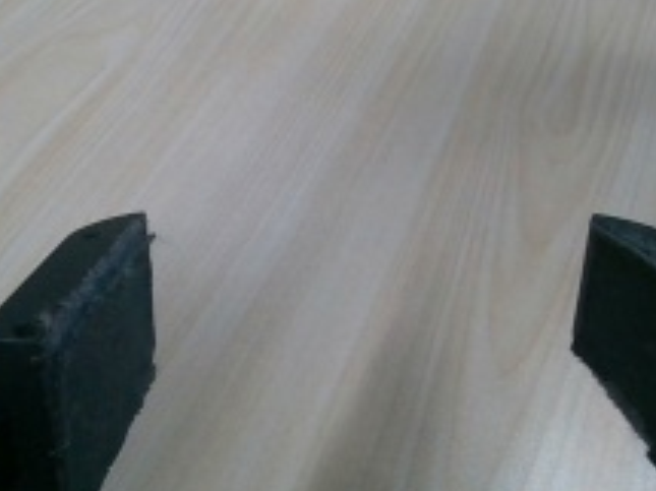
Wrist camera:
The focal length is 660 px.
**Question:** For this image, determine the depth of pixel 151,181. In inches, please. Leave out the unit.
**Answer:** 8.2

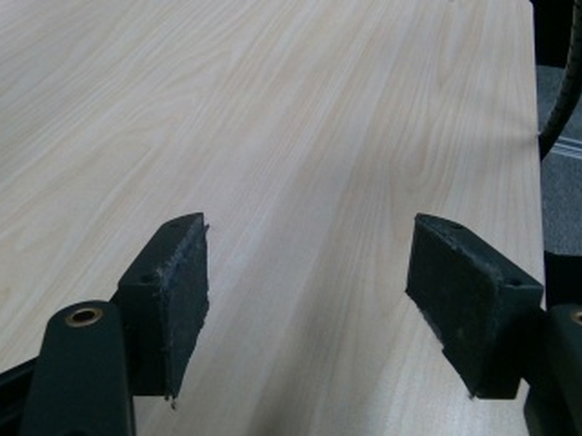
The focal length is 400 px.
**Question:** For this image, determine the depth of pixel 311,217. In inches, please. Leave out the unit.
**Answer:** 8.5

